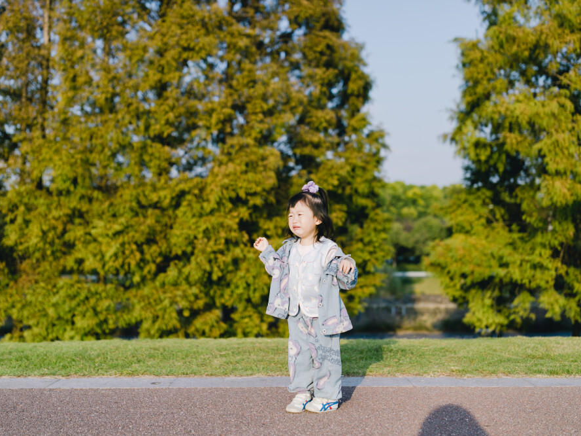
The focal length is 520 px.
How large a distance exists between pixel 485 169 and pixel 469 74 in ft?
7.80

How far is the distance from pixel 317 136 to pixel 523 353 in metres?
8.06

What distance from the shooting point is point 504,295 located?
1240 centimetres

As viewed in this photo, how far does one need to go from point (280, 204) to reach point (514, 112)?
553cm

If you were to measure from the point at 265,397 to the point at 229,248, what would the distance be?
7.39 meters

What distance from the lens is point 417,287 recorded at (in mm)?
34769

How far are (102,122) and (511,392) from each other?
9856 mm

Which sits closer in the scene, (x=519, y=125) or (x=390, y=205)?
(x=519, y=125)

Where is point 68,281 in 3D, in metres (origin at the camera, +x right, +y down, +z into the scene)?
(-4.62, 1.32, 10.98)

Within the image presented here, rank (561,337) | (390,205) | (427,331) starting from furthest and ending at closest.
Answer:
(390,205)
(427,331)
(561,337)

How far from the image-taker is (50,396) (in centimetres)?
387

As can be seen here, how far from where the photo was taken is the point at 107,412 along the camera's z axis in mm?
3498

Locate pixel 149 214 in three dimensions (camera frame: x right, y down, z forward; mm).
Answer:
(-2915, -81, 10922)

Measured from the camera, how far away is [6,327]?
1851 centimetres

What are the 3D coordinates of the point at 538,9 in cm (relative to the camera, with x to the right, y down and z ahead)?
(545, -458, 1140)

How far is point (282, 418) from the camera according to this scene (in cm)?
341

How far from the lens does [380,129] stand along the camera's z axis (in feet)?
47.2

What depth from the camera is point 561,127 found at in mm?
10699

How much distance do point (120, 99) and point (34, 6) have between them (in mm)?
3829

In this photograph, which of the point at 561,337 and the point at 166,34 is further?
the point at 166,34

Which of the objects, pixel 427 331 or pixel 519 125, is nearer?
pixel 519 125

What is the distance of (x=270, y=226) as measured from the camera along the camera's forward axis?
11.8 m

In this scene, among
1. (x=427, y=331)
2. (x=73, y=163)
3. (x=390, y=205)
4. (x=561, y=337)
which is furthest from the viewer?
(x=390, y=205)
